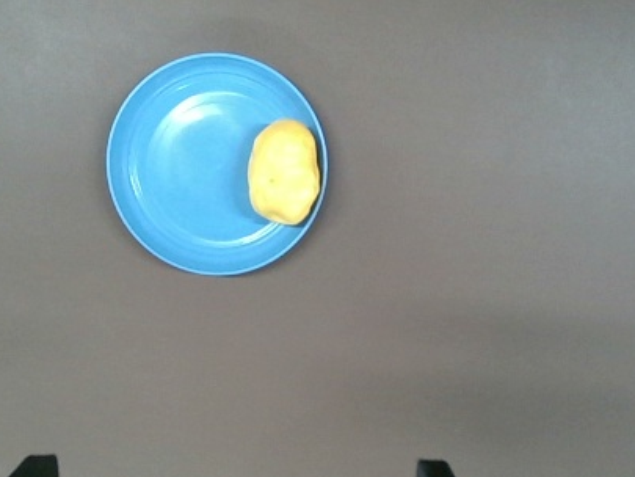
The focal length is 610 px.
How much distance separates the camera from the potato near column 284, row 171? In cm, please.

52.1cm.

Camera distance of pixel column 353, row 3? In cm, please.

55.9cm.

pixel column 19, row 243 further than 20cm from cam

Yep.

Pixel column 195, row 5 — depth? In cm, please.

55.1cm.

